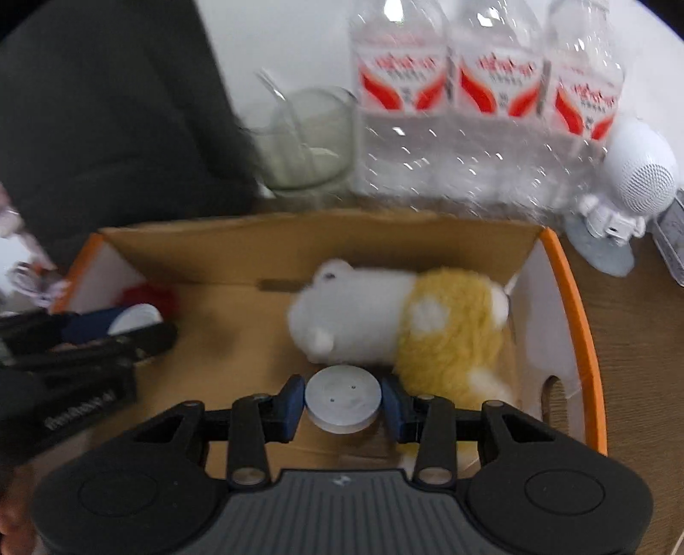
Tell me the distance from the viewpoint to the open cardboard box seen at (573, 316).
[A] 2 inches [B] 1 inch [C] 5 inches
[C]
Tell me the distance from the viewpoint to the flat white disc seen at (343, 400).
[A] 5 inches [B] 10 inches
[A]
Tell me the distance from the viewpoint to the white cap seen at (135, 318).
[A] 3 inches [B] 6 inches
[B]
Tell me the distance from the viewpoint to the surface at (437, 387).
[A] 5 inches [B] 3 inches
[A]
